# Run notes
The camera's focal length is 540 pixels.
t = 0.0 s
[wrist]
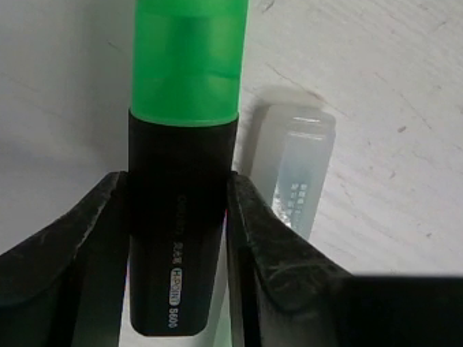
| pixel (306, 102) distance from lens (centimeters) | 17.1 |
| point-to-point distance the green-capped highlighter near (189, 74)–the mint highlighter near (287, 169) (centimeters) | 5.7 |
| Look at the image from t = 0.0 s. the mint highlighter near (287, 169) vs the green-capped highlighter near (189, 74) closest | green-capped highlighter |
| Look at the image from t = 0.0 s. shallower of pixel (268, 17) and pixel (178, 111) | pixel (178, 111) |
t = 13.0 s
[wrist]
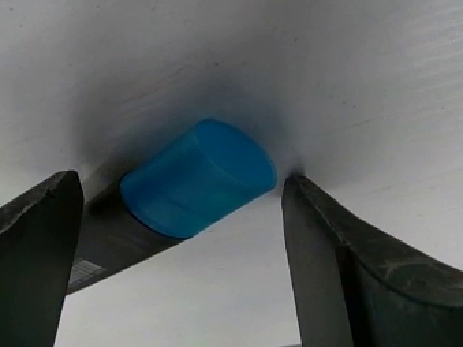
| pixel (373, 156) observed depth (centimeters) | 13.9 |
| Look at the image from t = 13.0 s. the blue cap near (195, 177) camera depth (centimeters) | 12.8 |
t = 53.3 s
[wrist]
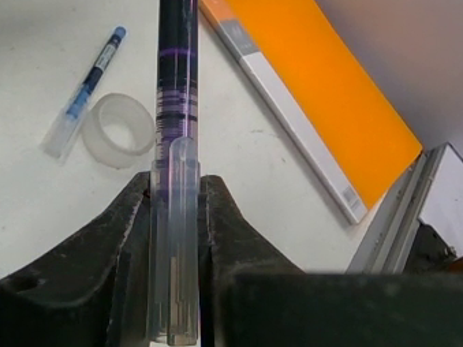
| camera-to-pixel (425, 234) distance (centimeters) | 58.5 |
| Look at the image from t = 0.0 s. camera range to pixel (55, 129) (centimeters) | 15.8 |
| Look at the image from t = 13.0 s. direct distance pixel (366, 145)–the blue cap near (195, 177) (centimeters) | 4.4 |
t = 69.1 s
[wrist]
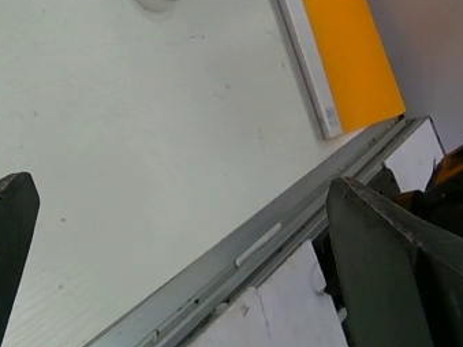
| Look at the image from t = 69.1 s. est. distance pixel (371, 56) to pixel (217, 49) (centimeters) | 30.8 |
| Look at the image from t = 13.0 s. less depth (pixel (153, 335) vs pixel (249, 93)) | pixel (249, 93) |
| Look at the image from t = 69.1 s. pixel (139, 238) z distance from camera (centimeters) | 35.6 |
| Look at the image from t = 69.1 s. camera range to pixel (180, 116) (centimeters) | 41.1 |
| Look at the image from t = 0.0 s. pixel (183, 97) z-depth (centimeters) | 12.2 |
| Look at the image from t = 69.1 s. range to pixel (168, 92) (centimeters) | 40.6 |
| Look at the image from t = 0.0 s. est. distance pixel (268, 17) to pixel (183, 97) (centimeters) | 5.0 |
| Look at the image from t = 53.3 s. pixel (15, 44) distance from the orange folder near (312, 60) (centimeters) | 34.8 |
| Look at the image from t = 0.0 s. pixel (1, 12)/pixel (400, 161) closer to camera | pixel (1, 12) |
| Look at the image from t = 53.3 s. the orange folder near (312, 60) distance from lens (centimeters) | 60.7 |
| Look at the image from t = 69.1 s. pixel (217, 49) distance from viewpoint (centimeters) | 46.2 |
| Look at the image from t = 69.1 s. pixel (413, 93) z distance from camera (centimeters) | 79.1 |
